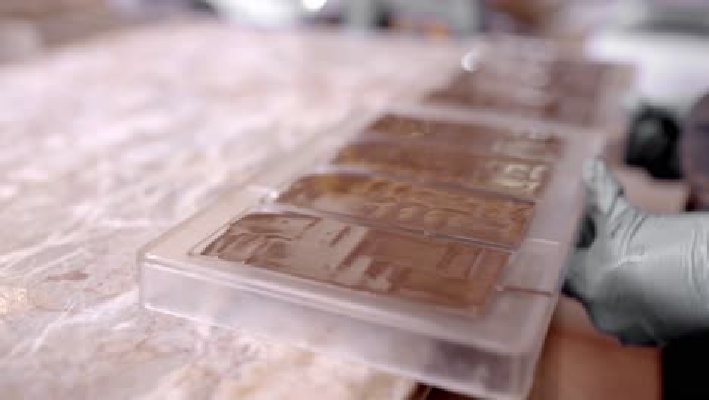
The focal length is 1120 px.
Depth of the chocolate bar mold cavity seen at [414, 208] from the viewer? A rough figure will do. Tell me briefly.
Somewhere near 64 centimetres.
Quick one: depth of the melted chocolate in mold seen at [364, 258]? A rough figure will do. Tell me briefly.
Depth: 59 centimetres.
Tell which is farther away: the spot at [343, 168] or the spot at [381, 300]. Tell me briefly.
Farther: the spot at [343, 168]
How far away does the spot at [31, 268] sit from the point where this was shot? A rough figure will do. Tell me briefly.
The camera is 63 centimetres from the spot at [31, 268].
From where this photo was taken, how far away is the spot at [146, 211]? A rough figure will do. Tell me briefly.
I'd estimate 70 centimetres.
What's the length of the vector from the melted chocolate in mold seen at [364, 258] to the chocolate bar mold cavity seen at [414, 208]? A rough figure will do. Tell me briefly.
Around 7 centimetres.
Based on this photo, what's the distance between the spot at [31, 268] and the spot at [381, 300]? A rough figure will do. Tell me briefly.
21 centimetres or so.
